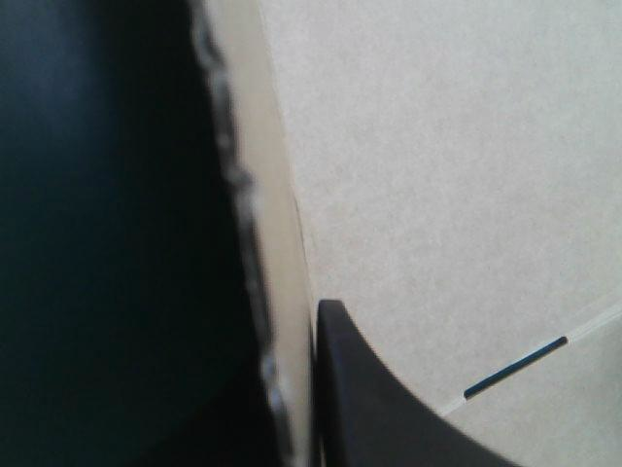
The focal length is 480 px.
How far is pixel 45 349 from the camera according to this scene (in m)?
0.131

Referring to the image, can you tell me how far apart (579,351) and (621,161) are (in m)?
0.088

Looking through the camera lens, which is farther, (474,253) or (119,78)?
(474,253)

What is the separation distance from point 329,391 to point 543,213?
0.498 ft

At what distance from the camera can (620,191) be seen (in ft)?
0.711

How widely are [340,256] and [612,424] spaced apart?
18.6cm

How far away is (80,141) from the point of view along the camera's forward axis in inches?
4.92

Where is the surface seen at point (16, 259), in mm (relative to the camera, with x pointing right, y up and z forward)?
(-74, -13, 124)

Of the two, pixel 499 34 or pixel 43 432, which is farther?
pixel 499 34

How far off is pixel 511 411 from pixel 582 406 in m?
0.047

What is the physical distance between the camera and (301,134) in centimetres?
15.0

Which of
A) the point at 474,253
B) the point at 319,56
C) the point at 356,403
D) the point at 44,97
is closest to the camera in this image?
the point at 356,403

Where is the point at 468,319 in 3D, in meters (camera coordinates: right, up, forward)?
(0.064, -0.044, 0.192)

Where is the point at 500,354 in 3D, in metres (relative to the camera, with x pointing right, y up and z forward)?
(0.081, -0.061, 0.203)

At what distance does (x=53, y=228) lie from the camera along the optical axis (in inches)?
4.97

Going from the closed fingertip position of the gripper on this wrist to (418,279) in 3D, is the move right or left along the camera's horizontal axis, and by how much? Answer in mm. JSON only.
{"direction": "right", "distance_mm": 40}

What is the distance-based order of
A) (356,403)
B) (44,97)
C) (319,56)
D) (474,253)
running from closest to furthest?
(356,403)
(44,97)
(319,56)
(474,253)

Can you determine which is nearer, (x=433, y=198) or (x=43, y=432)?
(x=43, y=432)

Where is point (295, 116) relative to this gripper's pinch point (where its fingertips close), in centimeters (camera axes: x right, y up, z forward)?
(-0.5, 6.0, 2.8)

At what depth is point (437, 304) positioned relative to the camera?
0.606ft

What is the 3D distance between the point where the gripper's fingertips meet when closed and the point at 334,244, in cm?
4.7

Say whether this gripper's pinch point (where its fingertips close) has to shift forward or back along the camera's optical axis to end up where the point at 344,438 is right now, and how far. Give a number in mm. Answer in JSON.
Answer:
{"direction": "back", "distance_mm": 56}

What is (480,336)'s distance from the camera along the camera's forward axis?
0.644 ft

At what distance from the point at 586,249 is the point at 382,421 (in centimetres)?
18.4

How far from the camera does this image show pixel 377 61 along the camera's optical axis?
157 mm

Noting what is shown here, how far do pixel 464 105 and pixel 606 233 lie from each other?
3.98 inches

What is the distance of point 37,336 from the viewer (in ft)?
0.425
